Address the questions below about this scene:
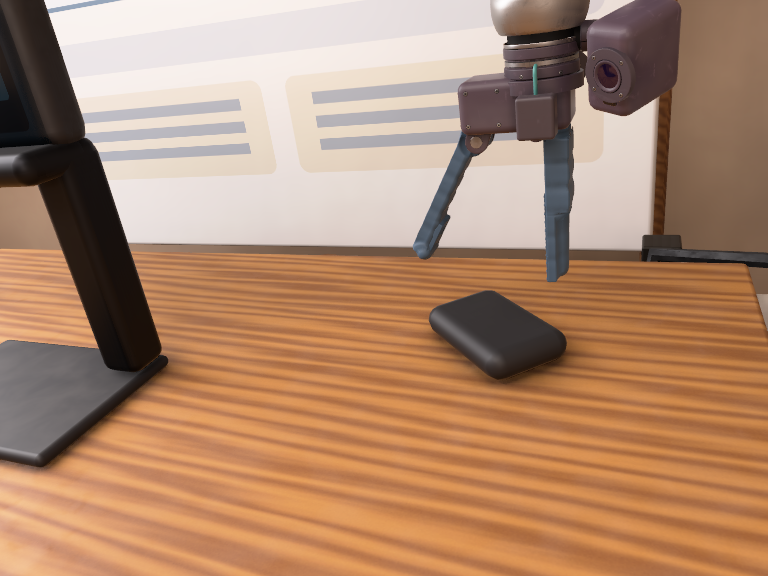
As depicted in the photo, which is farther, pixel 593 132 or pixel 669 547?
pixel 593 132

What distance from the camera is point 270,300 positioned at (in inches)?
32.42

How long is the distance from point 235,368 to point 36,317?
1.281 feet

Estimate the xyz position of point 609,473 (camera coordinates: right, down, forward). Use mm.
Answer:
(166, 137, 460)

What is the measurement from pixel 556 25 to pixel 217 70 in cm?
97.1

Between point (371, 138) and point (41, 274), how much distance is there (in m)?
0.644

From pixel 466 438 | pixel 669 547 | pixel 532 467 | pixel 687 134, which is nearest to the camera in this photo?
pixel 669 547

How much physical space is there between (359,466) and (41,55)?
1.451 feet

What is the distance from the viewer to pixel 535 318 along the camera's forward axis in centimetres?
62.1

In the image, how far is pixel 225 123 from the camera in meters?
1.348

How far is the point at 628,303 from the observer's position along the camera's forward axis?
2.253ft

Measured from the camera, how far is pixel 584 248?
46.55 inches

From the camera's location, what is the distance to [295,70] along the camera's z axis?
1236mm

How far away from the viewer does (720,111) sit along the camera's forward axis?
4.129 feet

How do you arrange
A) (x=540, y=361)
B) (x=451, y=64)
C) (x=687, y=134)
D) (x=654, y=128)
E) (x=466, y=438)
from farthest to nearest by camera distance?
(x=687, y=134)
(x=451, y=64)
(x=654, y=128)
(x=540, y=361)
(x=466, y=438)

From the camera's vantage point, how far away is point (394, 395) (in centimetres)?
58.7

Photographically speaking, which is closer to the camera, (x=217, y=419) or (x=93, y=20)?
(x=217, y=419)

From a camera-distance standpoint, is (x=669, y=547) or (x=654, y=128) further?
(x=654, y=128)

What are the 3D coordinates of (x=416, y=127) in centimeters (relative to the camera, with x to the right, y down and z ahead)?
(6.2, -30.8, 119.7)

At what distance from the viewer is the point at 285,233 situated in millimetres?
1418

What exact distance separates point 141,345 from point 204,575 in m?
0.300

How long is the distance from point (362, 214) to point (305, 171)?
6.01 inches

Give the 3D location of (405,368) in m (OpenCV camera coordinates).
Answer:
(0.022, 0.081, 0.628)
